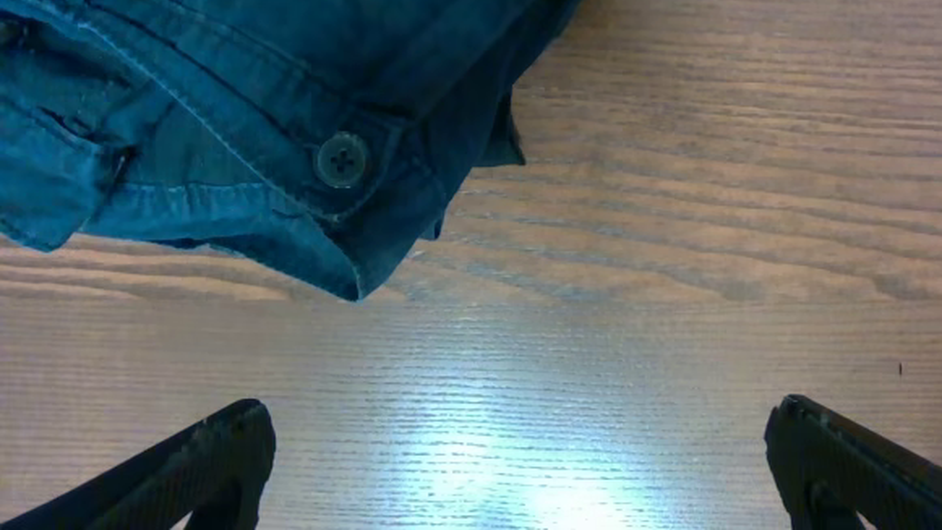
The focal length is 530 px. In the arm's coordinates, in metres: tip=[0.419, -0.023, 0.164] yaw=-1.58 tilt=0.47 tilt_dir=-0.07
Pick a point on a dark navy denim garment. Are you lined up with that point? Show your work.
Dark navy denim garment: pixel (256, 91)
Going straight down, the gripper lands at: (510, 311)
Error right in the picture ≈ -0.075 m
Error up in the picture ≈ 0.076 m
Picture right, in the arm's axes = (cos(yaw), sin(yaw)) = (cos(-1.58), sin(-1.58)) = (-0.009, -1.000)
Picture up, in the arm's axes = (-sin(yaw), cos(yaw)) = (1.000, -0.009)
Move = error right × picture right + error up × picture up = -0.075 × (-0.009, -1.000) + 0.076 × (1.000, -0.009) = (0.077, 0.074) m
Target = tip + move = (0.419, -0.023) + (0.077, 0.074) = (0.496, 0.051) m
Length of the move = √(0.077² + 0.074²) = 0.107 m
Lined up (within 0.02 m)? 0.107 ≥ 0.02, so no
